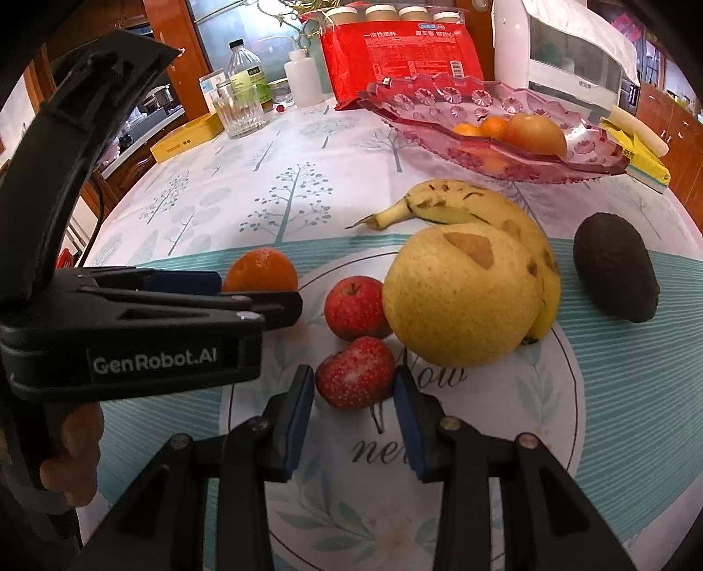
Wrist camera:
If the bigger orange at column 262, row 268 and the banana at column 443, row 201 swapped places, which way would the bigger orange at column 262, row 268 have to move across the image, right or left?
right
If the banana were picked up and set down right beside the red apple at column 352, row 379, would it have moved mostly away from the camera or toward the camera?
toward the camera
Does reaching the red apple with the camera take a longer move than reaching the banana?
no
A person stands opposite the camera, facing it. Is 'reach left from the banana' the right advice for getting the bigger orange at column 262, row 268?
no
